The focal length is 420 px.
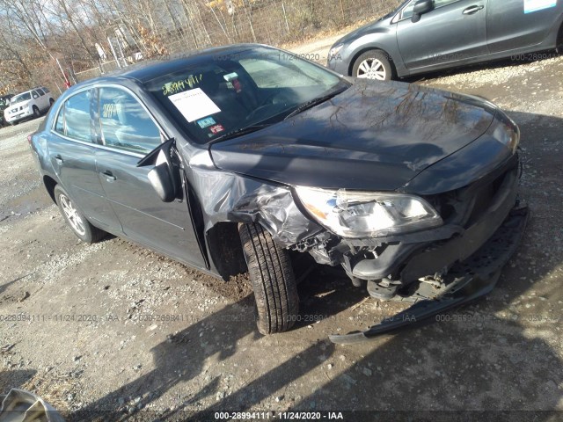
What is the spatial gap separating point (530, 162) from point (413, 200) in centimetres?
243

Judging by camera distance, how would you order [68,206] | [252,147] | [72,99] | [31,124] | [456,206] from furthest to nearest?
1. [31,124]
2. [68,206]
3. [72,99]
4. [252,147]
5. [456,206]

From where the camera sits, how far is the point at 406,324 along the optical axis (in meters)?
2.32

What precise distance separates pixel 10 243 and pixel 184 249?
3816mm

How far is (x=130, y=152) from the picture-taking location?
304 centimetres

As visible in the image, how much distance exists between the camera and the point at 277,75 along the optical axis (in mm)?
3447

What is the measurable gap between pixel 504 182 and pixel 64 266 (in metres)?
4.22

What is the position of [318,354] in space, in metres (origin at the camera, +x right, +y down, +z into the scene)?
(0.22, 0.87, 2.52)

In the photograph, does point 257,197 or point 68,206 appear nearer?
point 257,197

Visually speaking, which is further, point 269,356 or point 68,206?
point 68,206

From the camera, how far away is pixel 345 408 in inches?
85.7

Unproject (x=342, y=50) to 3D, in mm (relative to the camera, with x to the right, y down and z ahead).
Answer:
(989, -2597, 6781)

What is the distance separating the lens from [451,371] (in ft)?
7.20

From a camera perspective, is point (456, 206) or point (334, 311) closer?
point (456, 206)

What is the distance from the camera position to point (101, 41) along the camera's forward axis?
28.4m

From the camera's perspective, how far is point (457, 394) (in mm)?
2076

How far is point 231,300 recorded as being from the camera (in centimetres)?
321

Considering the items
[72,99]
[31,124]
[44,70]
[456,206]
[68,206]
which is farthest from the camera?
[44,70]

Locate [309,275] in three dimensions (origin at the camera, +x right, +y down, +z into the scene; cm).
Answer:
(20, 47, 307)

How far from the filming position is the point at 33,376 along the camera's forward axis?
305cm

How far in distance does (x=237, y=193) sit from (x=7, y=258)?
13.8ft

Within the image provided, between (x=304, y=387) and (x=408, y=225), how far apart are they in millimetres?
1094

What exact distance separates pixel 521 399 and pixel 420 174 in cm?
116
